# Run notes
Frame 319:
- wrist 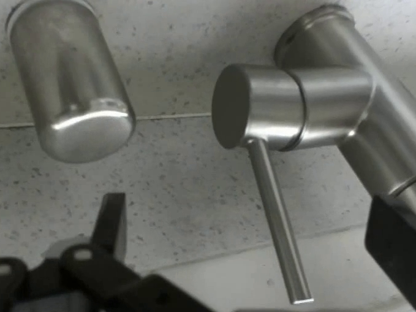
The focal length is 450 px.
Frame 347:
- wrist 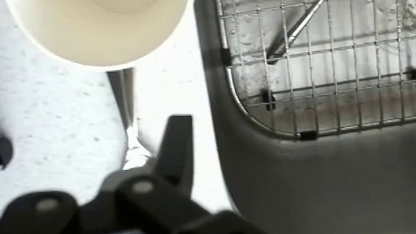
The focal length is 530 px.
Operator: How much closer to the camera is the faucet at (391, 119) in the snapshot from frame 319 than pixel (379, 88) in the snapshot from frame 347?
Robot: 39.5 cm
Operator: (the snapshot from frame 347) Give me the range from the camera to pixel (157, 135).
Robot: 40.1 cm
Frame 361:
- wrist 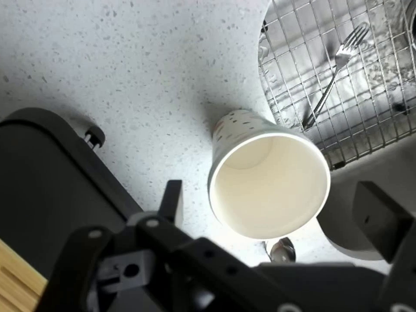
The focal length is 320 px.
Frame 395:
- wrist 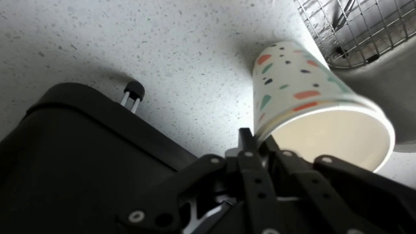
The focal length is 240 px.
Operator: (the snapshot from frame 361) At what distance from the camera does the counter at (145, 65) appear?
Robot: 29.7 cm
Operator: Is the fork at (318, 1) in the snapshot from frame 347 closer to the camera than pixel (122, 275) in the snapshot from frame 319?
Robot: nope
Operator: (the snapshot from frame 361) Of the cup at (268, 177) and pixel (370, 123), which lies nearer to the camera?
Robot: the cup at (268, 177)
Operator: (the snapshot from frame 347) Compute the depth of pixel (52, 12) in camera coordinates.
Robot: 27.9 cm
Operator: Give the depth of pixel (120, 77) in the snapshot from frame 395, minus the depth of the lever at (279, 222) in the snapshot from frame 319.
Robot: 3.9 cm
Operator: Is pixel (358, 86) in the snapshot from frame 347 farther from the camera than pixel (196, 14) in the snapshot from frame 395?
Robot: yep
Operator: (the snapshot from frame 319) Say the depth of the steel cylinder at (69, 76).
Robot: 17.8 cm
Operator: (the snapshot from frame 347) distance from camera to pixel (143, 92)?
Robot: 38.8 cm
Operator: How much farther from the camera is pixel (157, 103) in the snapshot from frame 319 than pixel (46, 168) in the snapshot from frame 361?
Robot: 8.2 cm
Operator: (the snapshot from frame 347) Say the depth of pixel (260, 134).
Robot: 63.8 cm
